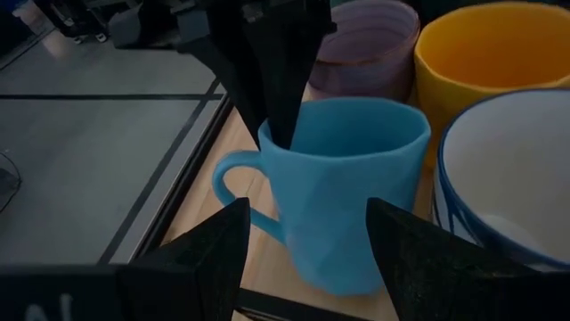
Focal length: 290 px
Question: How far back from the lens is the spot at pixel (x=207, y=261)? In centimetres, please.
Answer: 6.3 cm.

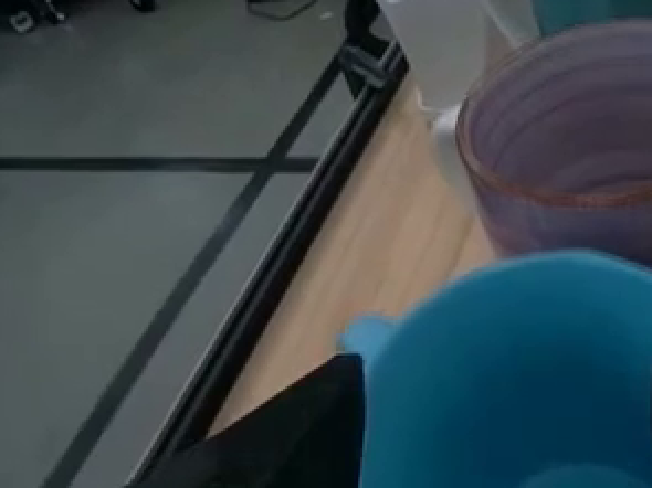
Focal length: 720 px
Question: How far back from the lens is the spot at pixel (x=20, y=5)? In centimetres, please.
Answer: 388.9 cm.

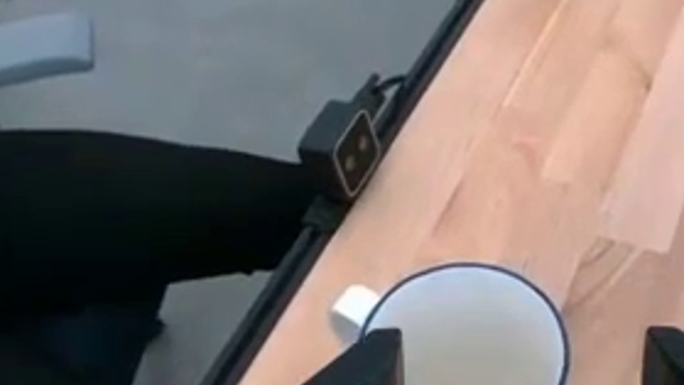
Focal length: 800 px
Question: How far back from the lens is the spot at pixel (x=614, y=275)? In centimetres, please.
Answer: 44.0 cm.

